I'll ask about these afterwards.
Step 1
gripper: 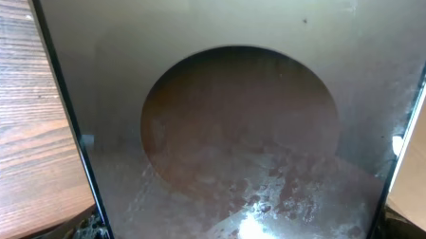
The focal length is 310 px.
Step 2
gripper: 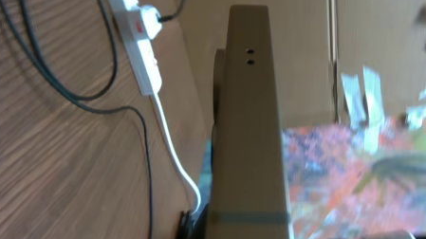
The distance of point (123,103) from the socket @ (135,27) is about 121 millimetres.
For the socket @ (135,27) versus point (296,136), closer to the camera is the socket @ (135,27).
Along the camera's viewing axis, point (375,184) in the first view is 86 millimetres out.
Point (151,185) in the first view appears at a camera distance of 91 millimetres.
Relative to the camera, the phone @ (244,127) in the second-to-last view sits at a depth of 83 millimetres.
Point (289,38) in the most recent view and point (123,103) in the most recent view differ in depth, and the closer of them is point (123,103) in the most recent view.
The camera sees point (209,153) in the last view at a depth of 1048 millimetres.
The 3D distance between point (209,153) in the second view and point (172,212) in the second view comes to 418 millimetres.
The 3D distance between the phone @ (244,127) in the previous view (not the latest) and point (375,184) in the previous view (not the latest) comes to 42 millimetres.
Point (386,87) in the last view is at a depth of 958 millimetres.
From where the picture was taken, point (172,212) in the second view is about 643 millimetres away.
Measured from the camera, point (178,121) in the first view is 83 millimetres away.
